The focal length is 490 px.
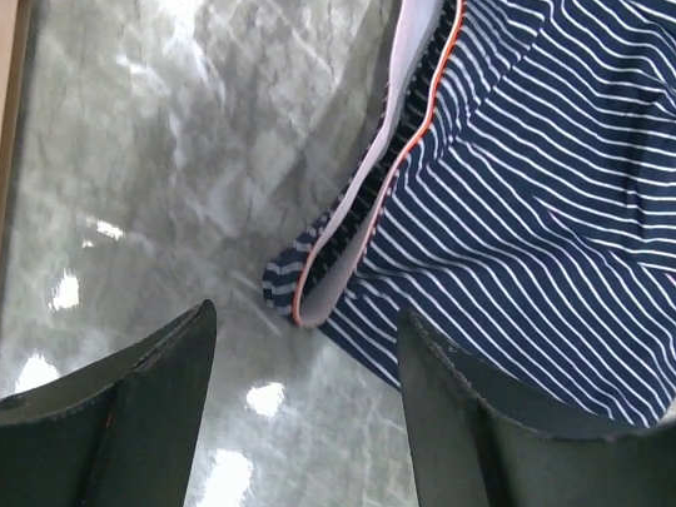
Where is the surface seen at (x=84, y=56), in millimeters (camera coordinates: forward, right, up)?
(157, -83, 64)

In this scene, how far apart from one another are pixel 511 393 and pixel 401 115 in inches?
4.95

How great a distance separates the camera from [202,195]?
0.565ft

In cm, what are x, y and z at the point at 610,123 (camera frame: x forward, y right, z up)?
(22.1, 12.2, 5.8)

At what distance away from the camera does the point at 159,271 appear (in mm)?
168

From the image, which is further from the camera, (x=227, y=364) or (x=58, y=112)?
(x=227, y=364)

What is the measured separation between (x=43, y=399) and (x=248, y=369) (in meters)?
0.108

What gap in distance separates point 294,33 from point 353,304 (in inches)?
4.07

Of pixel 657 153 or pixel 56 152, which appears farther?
pixel 657 153

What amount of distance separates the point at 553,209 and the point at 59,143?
0.641 ft

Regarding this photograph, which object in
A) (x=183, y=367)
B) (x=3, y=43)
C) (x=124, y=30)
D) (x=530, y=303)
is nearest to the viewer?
(x=183, y=367)

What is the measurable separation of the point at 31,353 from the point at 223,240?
0.238 ft

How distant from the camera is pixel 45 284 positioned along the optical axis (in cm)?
15.6

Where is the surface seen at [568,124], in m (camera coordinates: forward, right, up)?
(0.215, 0.100, 0.056)

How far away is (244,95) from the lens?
0.576 feet

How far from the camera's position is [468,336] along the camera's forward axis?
205 mm

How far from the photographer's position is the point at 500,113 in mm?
206

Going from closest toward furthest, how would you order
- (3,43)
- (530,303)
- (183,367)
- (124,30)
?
1. (183,367)
2. (3,43)
3. (124,30)
4. (530,303)

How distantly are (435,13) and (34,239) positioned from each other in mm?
166

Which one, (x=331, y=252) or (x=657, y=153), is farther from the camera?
(x=657, y=153)

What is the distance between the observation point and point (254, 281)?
0.180m

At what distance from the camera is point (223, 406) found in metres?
0.178

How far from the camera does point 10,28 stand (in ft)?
0.451
